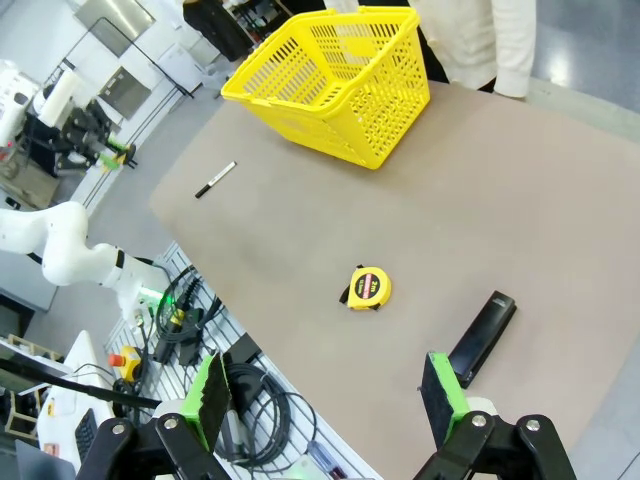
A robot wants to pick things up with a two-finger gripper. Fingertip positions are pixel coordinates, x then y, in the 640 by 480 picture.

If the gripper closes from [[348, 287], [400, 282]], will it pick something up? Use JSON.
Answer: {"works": true}

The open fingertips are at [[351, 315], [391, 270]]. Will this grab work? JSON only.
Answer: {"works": true}

